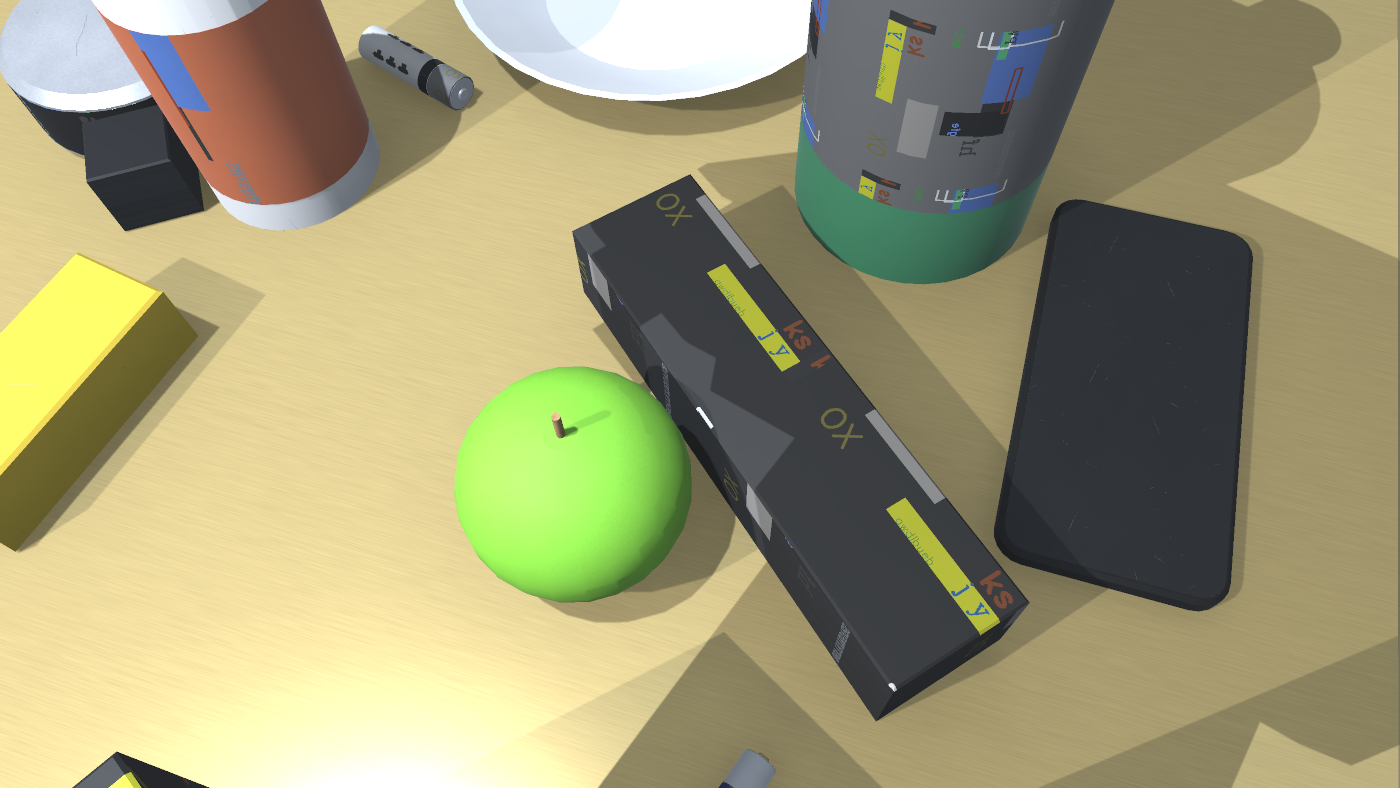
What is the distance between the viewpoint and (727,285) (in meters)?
0.338

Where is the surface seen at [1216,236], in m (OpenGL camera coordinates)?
(0.184, 0.056, -0.380)

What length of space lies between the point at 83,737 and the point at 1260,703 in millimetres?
342

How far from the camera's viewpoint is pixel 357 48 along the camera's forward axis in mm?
444

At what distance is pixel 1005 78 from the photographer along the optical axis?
0.296 meters

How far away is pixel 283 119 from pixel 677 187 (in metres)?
0.133

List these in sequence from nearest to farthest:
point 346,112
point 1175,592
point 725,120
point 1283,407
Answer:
point 1175,592 → point 1283,407 → point 346,112 → point 725,120

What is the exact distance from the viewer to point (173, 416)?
0.360m

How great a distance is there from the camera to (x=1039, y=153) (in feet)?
1.106

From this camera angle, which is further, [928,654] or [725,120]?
[725,120]

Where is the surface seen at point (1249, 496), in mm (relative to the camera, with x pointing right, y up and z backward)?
(176, -33, -340)

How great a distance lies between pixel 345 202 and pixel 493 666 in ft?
0.617

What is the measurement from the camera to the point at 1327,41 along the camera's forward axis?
437 mm

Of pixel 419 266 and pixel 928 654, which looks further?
pixel 419 266

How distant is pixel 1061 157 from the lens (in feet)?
1.344

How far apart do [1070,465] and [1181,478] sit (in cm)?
3.4

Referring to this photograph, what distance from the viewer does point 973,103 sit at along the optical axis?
304mm
